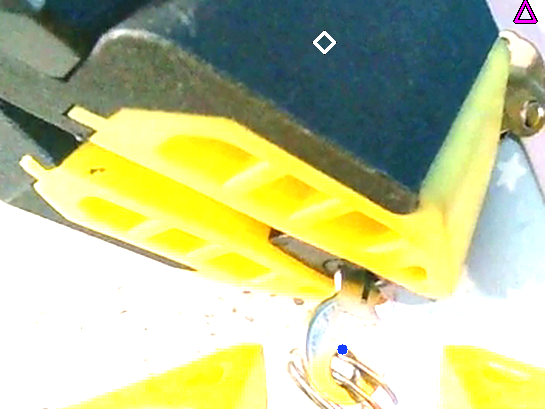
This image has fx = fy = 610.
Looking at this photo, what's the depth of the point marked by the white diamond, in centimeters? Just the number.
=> 6
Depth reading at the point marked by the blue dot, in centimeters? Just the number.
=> 10
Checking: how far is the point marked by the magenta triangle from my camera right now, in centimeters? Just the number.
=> 11
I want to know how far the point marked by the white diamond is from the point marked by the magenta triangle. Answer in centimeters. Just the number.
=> 6
